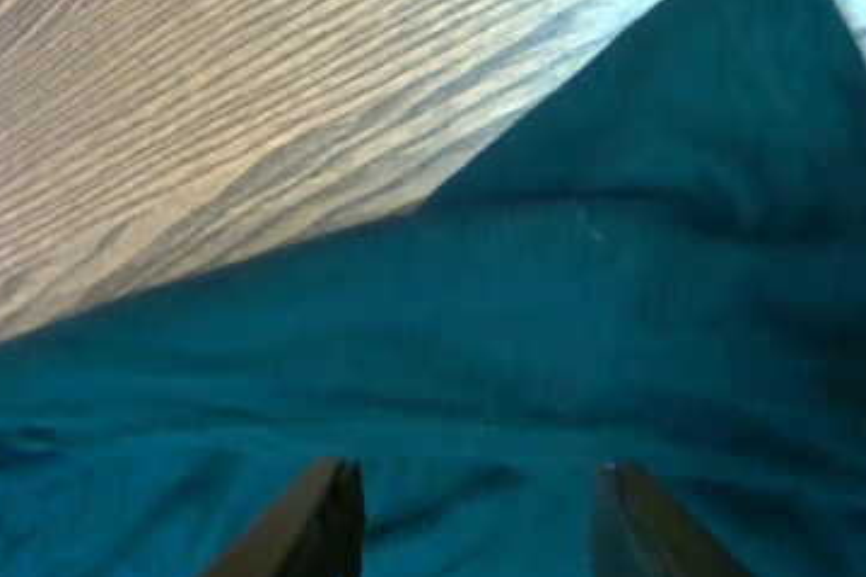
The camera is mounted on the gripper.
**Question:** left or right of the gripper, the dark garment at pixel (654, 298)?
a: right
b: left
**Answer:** a

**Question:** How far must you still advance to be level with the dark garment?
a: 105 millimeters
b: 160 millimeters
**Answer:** a

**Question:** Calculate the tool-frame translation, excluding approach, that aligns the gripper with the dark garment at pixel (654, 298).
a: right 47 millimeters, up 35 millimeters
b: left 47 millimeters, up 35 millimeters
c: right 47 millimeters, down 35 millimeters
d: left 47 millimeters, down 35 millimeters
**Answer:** c

